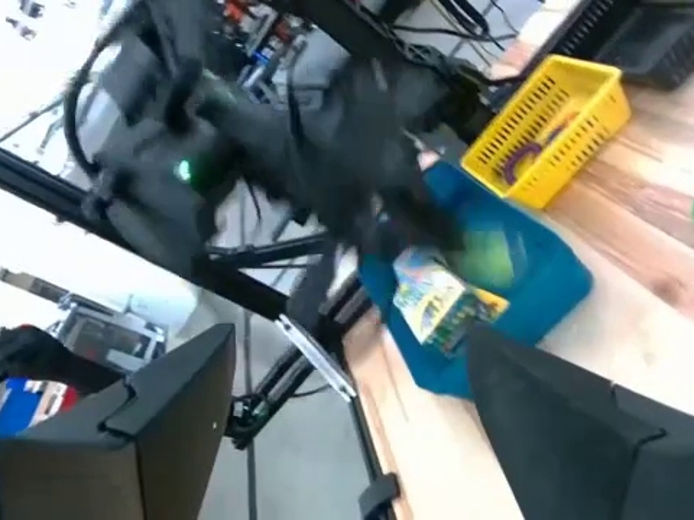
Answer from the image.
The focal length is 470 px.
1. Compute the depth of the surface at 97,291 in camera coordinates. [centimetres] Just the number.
356.3
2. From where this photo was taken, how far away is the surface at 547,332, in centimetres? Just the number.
44.4
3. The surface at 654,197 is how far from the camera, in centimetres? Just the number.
43.0
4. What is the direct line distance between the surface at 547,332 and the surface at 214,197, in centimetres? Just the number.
33.0
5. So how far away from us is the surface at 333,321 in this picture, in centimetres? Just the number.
72.1
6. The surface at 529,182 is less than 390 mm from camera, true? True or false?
false
